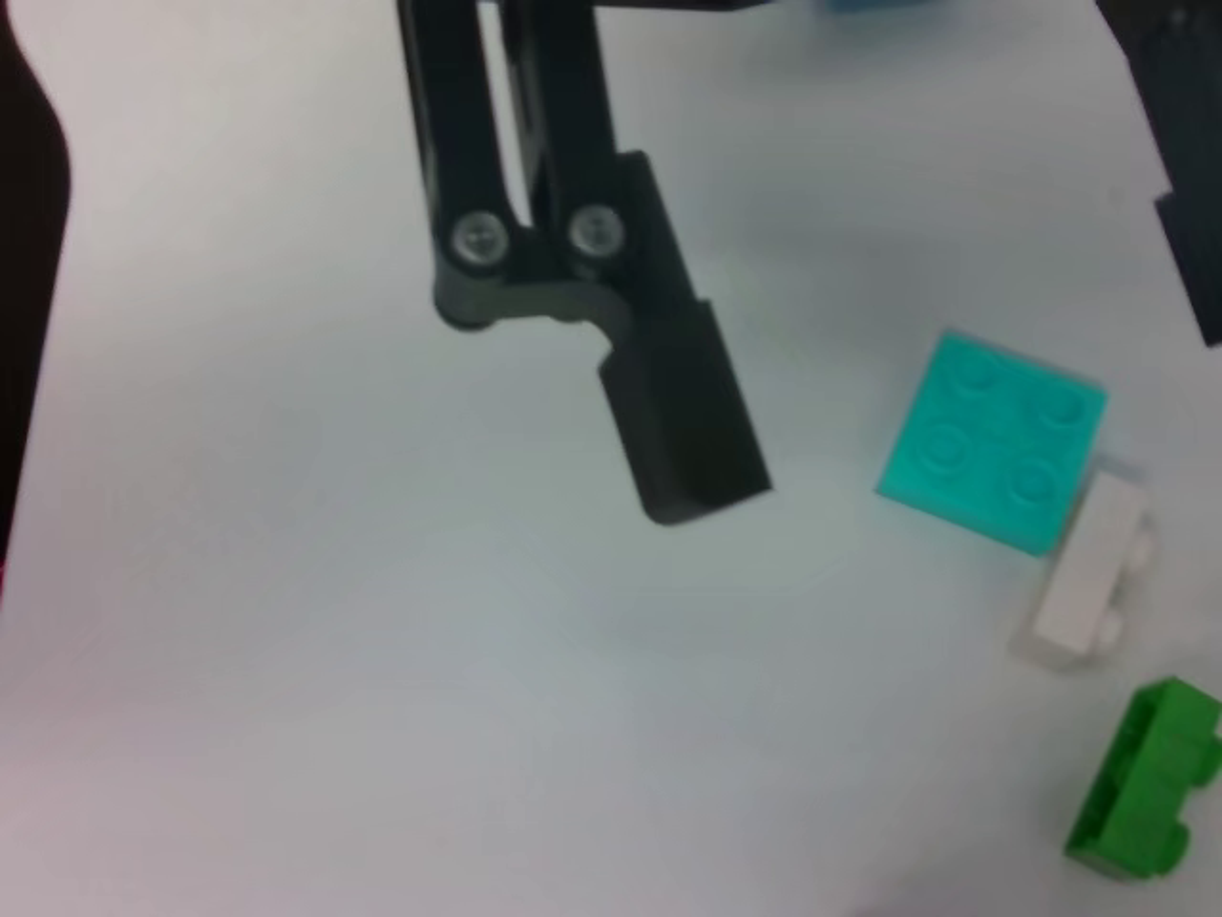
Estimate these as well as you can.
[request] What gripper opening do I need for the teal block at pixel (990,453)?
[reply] Approximately 3.1 centimetres.
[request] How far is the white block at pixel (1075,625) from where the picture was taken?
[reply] It's 19.6 centimetres away.
